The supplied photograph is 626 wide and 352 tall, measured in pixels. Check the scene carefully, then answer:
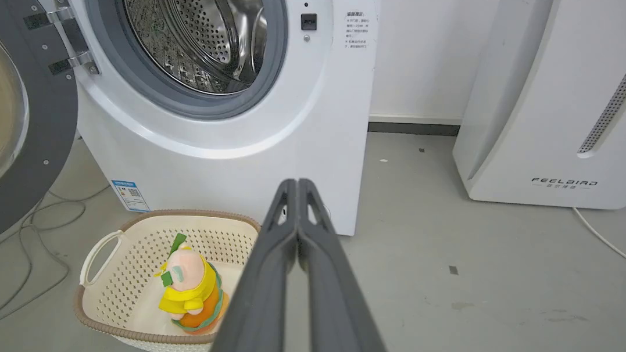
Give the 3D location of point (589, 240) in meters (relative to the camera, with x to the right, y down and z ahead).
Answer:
(0.642, 0.151, 0.686)

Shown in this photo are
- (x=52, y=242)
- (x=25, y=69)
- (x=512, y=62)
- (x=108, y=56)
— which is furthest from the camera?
(x=52, y=242)

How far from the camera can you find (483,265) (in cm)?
64.9

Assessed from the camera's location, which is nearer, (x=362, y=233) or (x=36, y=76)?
(x=36, y=76)

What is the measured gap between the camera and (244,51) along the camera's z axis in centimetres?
81.7

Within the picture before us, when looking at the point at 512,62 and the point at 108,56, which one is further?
the point at 512,62

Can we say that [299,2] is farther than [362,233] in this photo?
No

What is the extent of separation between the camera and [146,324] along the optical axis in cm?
53.8

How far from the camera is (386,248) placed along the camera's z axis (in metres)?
0.687

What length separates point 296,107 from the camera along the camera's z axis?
0.496 metres

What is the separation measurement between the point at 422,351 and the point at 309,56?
54.1 cm

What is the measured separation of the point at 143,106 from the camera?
0.538 m

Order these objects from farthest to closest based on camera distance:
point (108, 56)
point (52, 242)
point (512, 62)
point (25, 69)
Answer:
point (52, 242), point (512, 62), point (108, 56), point (25, 69)

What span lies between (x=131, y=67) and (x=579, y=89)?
0.831 meters

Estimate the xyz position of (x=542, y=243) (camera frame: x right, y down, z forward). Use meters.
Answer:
(0.529, 0.157, 0.688)

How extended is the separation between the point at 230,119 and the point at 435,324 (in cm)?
54.9

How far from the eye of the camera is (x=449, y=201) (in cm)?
80.1

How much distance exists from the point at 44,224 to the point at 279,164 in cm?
75.0

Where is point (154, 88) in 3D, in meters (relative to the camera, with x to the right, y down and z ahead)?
(-0.303, -0.170, 0.523)

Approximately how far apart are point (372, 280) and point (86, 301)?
21.03 inches

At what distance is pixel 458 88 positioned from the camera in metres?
0.932

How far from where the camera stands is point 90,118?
1.812ft

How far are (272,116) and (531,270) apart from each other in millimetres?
637
